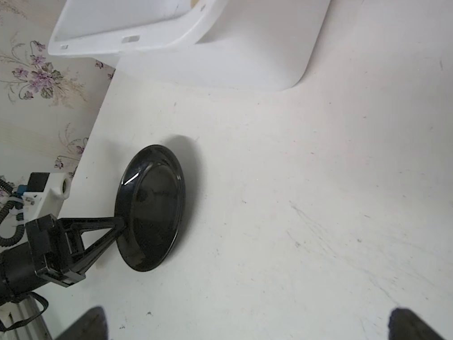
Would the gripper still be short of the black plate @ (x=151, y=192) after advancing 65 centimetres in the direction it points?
No
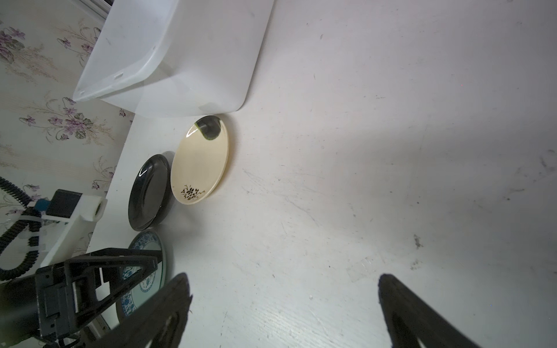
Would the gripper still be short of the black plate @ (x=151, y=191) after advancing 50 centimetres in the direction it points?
No
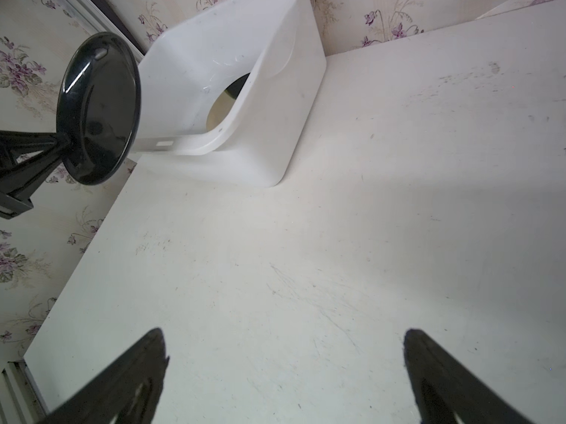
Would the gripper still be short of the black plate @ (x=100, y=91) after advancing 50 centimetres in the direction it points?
No
